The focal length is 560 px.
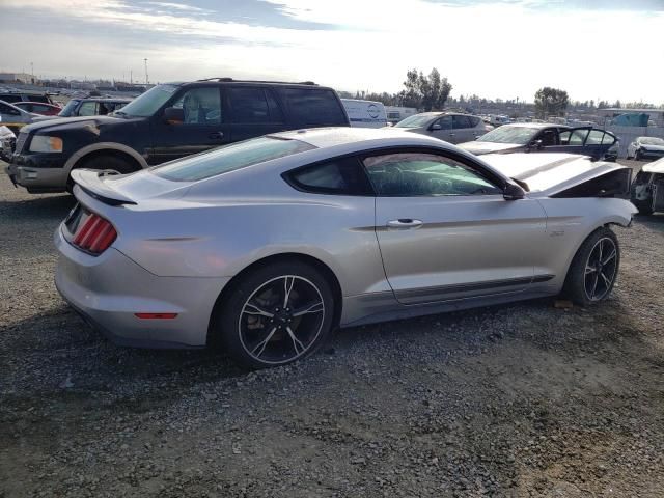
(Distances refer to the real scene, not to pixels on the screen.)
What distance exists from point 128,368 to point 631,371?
336 centimetres

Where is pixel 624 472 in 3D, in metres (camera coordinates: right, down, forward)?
(1.46, 1.12, 2.77)

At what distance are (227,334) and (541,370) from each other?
6.89ft

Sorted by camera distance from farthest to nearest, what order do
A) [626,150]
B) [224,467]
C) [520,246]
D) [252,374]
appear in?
[626,150] > [520,246] > [252,374] > [224,467]

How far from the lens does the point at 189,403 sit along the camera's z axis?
3156 millimetres

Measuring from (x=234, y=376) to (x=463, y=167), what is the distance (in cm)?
227

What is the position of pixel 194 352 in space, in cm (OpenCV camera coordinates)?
(-94, 70, 379)

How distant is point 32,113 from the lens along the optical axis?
60.9ft

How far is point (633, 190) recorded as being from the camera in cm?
995

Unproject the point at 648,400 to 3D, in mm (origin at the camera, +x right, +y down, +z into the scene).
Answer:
(1972, 945, 3453)

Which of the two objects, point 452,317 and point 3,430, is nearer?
point 3,430

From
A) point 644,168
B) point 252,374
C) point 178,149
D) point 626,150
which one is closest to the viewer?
point 252,374

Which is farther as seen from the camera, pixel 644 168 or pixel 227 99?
pixel 644 168

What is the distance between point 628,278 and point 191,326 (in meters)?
4.76

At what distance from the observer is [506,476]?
2.68 metres

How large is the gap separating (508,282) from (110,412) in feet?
9.75

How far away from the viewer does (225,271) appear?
323cm

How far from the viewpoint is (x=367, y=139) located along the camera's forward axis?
398 cm

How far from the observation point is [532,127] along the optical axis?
41.4 ft

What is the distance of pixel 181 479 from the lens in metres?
2.54

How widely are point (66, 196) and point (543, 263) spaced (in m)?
7.98

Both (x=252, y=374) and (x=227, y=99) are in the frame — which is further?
(x=227, y=99)

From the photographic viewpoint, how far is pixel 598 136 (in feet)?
43.4
